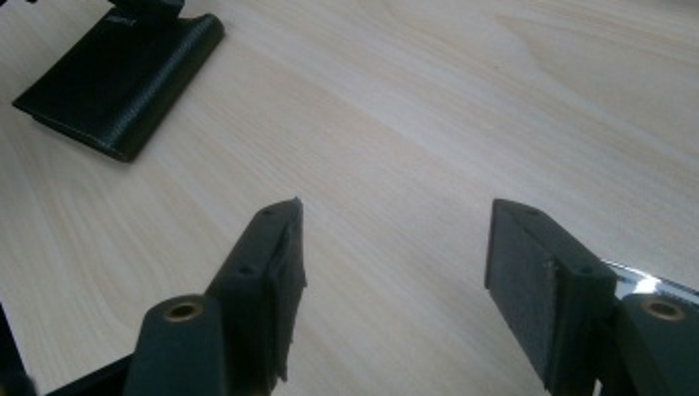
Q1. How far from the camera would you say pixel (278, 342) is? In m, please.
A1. It's 0.076 metres away.

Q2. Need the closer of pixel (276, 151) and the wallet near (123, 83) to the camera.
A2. Pixel (276, 151), it seems.

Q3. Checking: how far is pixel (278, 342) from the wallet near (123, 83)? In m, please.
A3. Close to 0.234 metres.

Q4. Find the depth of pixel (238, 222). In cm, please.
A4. About 19.7 centimetres.

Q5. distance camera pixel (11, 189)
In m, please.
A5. Maybe 0.274 metres.

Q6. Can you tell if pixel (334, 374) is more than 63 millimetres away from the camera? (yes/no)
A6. yes

